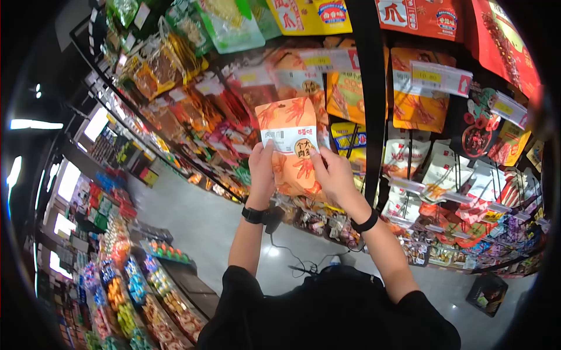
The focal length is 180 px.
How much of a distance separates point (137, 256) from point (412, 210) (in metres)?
2.232

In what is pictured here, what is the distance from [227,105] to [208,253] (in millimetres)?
1792

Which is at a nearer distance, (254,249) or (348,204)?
(348,204)

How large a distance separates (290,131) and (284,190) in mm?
167

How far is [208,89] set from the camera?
407mm

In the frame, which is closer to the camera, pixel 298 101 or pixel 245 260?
pixel 298 101

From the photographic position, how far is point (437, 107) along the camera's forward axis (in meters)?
0.284

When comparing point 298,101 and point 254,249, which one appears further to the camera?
point 254,249

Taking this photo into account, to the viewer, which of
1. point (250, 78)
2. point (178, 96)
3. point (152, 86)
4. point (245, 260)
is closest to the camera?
point (250, 78)

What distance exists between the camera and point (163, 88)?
2.086ft

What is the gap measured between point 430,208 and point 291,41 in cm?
84.0

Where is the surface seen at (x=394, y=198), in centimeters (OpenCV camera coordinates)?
(50.5, 11.2, 69.2)

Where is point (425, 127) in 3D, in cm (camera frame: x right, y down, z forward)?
(38.2, -12.4, 35.6)

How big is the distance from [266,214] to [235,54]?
1.717ft

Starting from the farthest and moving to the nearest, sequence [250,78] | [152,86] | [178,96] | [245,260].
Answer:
[152,86]
[178,96]
[245,260]
[250,78]

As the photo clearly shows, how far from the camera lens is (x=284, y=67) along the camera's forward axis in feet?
1.410

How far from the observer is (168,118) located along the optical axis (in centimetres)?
87.1

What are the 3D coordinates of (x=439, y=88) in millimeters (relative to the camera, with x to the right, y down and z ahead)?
(228, -124, 162)

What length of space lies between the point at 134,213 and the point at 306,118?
4.570 meters

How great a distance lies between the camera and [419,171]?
583 mm

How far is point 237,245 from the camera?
0.403m

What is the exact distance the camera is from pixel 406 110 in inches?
13.69

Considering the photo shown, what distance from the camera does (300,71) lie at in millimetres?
410
